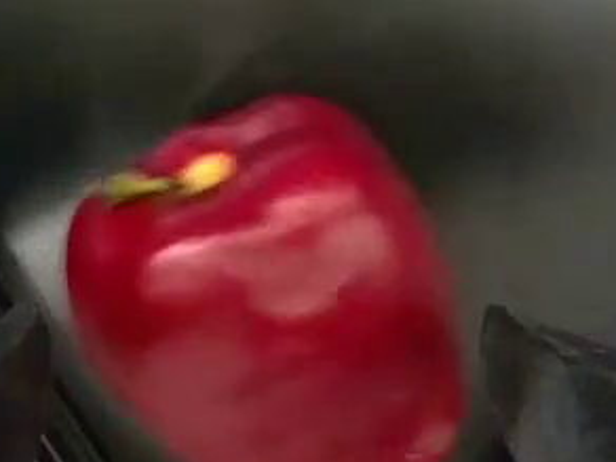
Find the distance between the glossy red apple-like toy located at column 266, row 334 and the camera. The glossy red apple-like toy located at column 266, row 334 sits about 4.6 in away.
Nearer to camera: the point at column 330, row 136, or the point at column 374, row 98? Pretty sure it's the point at column 330, row 136.
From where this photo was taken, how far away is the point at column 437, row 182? Looks like 6.3 in.
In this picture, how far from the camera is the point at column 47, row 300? Its depth is about 7.1 in.
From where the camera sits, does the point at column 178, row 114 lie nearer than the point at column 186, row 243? nope
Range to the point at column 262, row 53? Close to 6.0 in.
